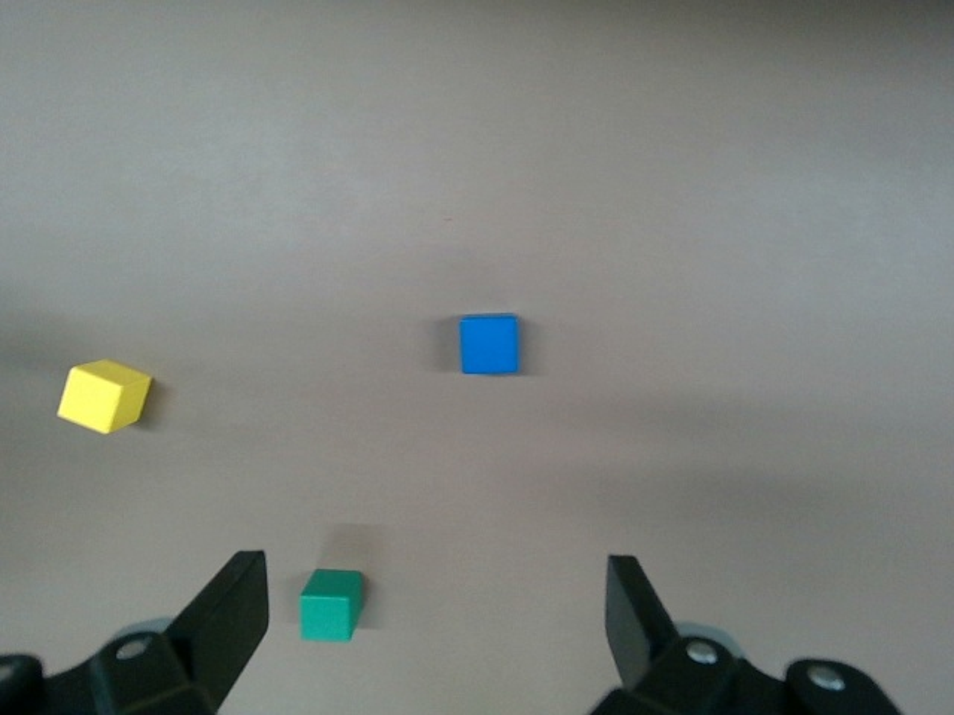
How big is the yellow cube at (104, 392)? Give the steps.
Real size ~ 7.0 cm
Opposite edges: (92, 430), (115, 362)
Size in the image = sqrt((115 - 92)**2 + (430 - 362)**2) = 72 px
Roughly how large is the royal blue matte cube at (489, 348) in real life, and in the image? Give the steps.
Real size ~ 5.1 cm
Opposite edges: (489, 315), (489, 373)
Size in the image = 373 - 315 = 58 px
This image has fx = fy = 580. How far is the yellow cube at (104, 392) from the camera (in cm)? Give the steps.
Depth = focal length * real size / size in the image = 580 * 7.0 / 72 = 56.4 cm
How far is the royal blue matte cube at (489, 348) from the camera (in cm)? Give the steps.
Depth = focal length * real size / size in the image = 580 * 5.1 / 58 = 51.0 cm
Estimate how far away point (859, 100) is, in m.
0.514
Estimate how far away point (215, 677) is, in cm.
12.3
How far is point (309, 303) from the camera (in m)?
0.556
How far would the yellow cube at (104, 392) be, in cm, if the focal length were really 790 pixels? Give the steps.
Depth = focal length * real size / size in the image = 790 * 7.0 / 72 = 76.8 cm
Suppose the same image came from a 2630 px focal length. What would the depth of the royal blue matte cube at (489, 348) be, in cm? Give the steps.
Depth = focal length * real size / size in the image = 2630 * 5.1 / 58 = 231.3 cm
